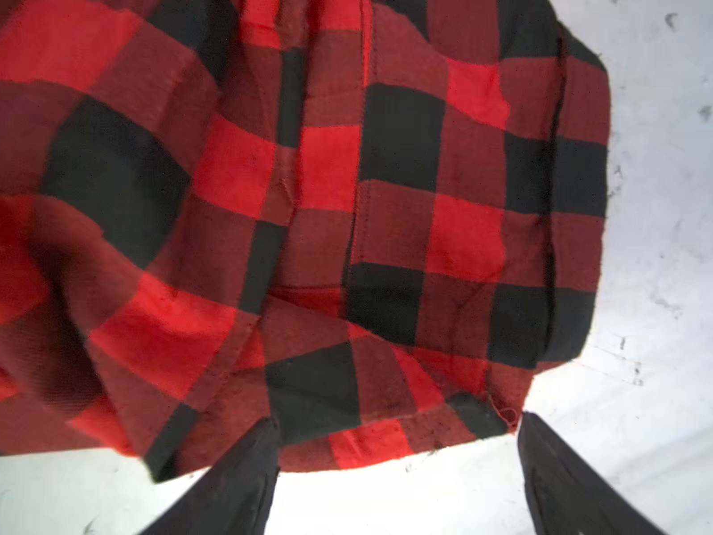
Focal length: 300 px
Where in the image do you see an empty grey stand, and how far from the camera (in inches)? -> I can't answer that: there isn't an empty grey stand in the photo.
